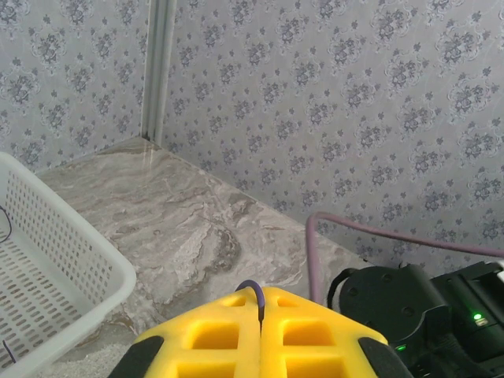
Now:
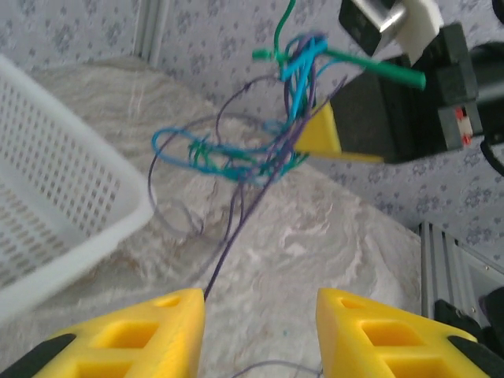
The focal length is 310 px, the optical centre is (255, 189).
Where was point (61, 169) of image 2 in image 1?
[74, 255]
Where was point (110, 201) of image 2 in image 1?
[107, 280]
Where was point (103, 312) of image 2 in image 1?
[103, 363]
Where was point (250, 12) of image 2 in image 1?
[229, 96]
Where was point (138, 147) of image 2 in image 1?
[138, 222]
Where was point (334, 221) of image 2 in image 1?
[307, 271]
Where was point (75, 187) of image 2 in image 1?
[83, 268]
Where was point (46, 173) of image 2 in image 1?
[64, 258]
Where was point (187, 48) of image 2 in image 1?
[184, 126]
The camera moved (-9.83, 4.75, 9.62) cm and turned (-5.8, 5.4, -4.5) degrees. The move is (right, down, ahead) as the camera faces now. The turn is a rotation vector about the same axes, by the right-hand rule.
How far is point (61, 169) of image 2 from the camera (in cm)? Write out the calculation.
Same point in image 1: (74, 255)
Lens distortion: small
Without the rotation = (74, 255) rotated by (5.8, -5.4, 4.5) degrees = (32, 210)
Parallax in y = 210 - 169 = 41 px
Pixels from centre = 210 - 189 = 21 px
Depth = (focal length * move down - pixels from centre * move ahead) / parallax = (310 * 4.75 - 21 * 9.62) / 41 = (1472.5 - 202.02) / 41 = 1270.48 / 41 = 31.0 cm
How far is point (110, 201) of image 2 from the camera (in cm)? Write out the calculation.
Same point in image 1: (107, 280)
Lens distortion: small
Without the rotation = (107, 280) rotated by (5.8, -5.4, 4.5) degrees = (67, 237)
Parallax in x = 67 - 110 = -43 px
Pixels from centre = 67 - 255 = -188 px
Depth = (focal length * move right - pixels from centre * move ahead) / parallax = (310 * (-9.83) - (-188) * 9.62) / (-43) = (-3047.3 - (-1808.56)) / (-43) = -1238.74 / (-43) = 28.8 cm
